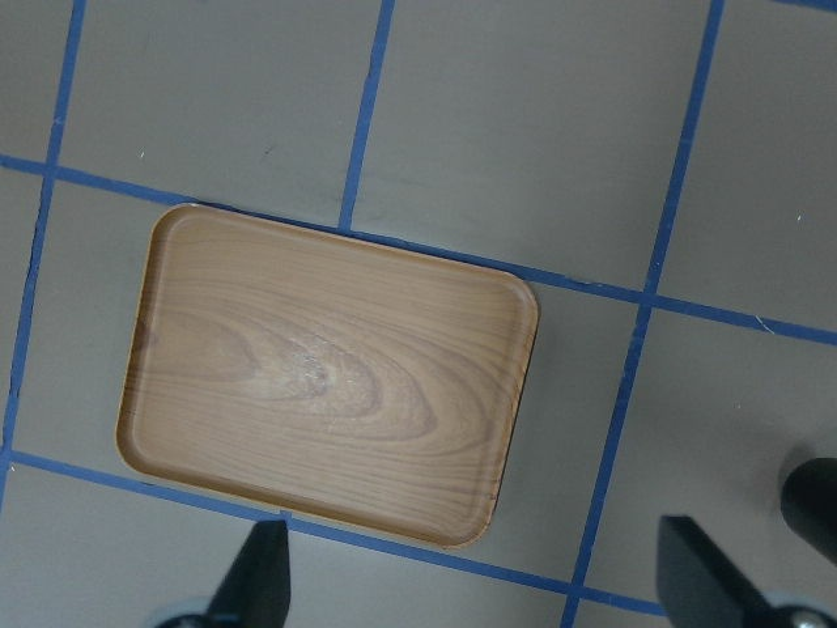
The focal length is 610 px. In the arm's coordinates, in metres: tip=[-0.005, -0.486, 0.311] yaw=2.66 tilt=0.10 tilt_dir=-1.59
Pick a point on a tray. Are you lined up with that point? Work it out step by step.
Tray: at (318, 373)
Going straight down, the gripper lands at: (459, 378)
Error right in the image ≈ -0.114 m
Error up in the image ≈ 0.006 m
Image right, in the arm's axes = (cos(yaw), sin(yaw)) = (cos(2.66), sin(2.66)) = (-0.886, 0.463)
Image up, in the arm's axes = (-sin(yaw), cos(yaw)) = (-0.463, -0.886)
Move = error right · image right + error up · image up = -0.114 · (-0.886, 0.463) + 0.006 · (-0.463, -0.886) = (0.098, -0.058) m
Goal = tip + move = (-0.005, -0.486) + (0.098, -0.058) = (0.093, -0.544) m
Length of the move = √(0.098² + (-0.058)²) = 0.114 m
Lined up (within 0.02 m)? 0.114 ≥ 0.02, so no
